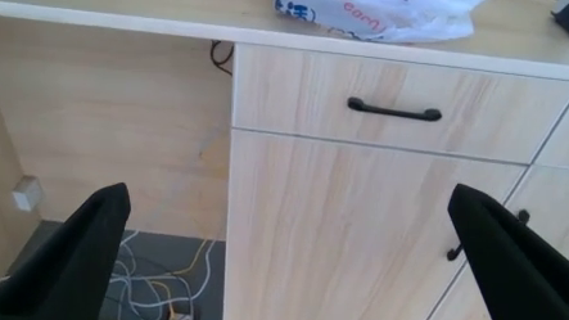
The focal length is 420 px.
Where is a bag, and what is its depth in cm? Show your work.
Location: (414, 8)
Endpoints: (275, 8), (473, 8)
Span in pixels = 473 - 275 = 198 px
Actual span ~ 23.4 cm
Depth = focal length * actual span / span in pixels = 420 * 23.4 / 198 = 49.6 cm
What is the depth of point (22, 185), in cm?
128.1
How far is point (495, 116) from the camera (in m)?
0.579
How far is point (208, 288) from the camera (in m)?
1.316
